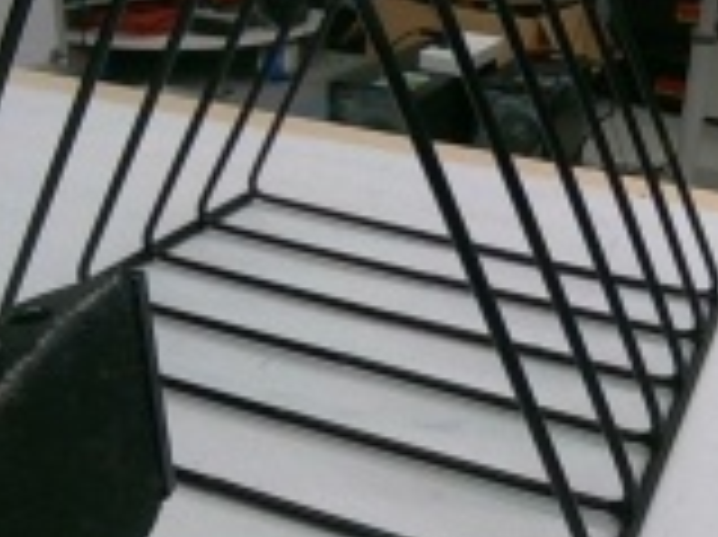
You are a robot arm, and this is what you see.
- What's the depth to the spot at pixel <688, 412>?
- 10.6 inches
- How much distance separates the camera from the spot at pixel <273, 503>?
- 9.2 inches
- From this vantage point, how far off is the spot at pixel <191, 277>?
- 13.6 inches
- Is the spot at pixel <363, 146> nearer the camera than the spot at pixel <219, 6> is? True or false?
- true
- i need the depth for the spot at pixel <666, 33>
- 105.2 inches
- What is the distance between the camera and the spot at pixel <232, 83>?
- 117.1 inches
